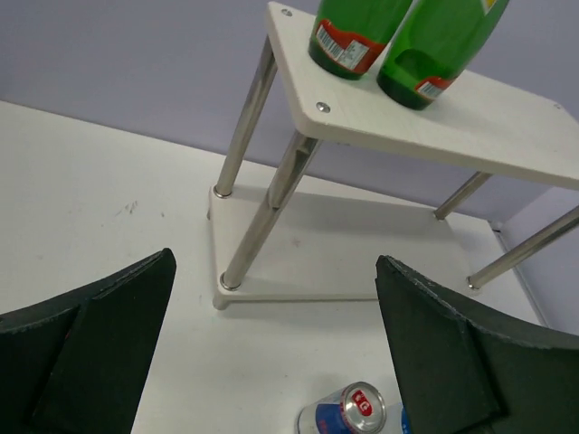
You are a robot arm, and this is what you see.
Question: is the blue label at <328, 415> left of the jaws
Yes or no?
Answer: No.

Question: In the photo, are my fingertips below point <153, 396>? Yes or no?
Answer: No.

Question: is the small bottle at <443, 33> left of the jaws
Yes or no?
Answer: No.

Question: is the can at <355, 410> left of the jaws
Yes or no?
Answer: No.

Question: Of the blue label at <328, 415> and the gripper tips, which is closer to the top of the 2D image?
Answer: The gripper tips.

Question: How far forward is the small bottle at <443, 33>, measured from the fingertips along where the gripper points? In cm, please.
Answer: 21

